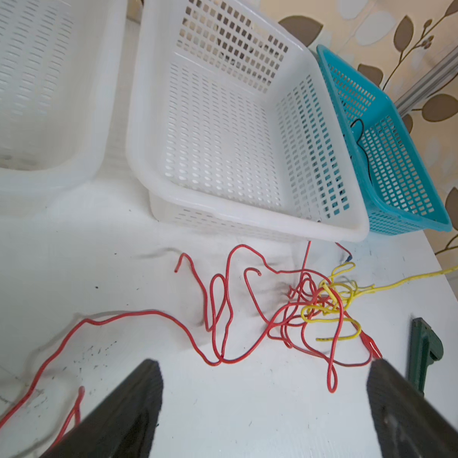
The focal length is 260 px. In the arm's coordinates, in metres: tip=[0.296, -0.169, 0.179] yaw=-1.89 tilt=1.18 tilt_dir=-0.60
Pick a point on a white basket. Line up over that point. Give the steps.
White basket: at (237, 153)
Where the gripper would land: (150, 405)
Gap right in the image ≈ 0.046 m
Gap up in the image ≈ 0.292 m
Image right, in the arm's axes = (cos(yaw), sin(yaw)) = (cos(-1.89), sin(-1.89)) = (-0.314, -0.949)
Image up, in the arm's axes = (-sin(yaw), cos(yaw)) = (0.949, -0.314)
Move = gap right × image right + gap up × image up = 0.046 × (-0.314, -0.949) + 0.292 × (0.949, -0.314) = (0.263, -0.135) m
Target = tip + move = (0.296, -0.169) + (0.263, -0.135) = (0.559, -0.304) m
Distance to move = √(0.263² + (-0.135)²) = 0.296 m
Lined up already (within 0.02 m)? 0.296 ≥ 0.02, so no
